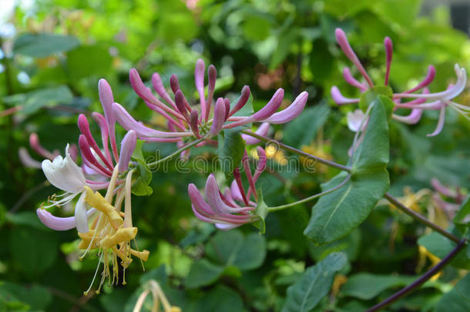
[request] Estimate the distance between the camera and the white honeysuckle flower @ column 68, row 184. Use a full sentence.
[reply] The image puts the white honeysuckle flower @ column 68, row 184 at a depth of 25.2 centimetres.
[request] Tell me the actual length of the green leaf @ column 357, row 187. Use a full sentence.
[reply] The actual length of the green leaf @ column 357, row 187 is close to 6.8 centimetres.
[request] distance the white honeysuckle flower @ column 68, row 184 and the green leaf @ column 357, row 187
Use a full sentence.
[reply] The actual distance between the white honeysuckle flower @ column 68, row 184 and the green leaf @ column 357, row 187 is close to 12.3 centimetres.
